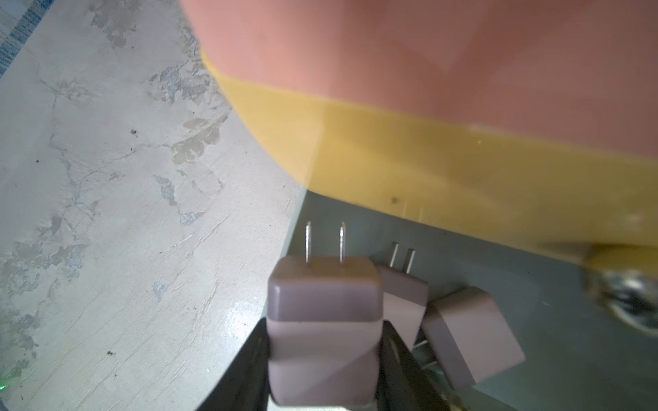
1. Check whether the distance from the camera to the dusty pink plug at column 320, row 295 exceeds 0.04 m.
Yes.
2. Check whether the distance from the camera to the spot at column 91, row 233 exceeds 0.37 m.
No.
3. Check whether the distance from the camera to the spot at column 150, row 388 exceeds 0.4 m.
No.
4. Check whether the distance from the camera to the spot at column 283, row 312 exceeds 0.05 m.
Yes.
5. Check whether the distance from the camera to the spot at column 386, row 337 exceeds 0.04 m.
Yes.
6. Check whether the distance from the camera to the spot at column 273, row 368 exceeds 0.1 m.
No.
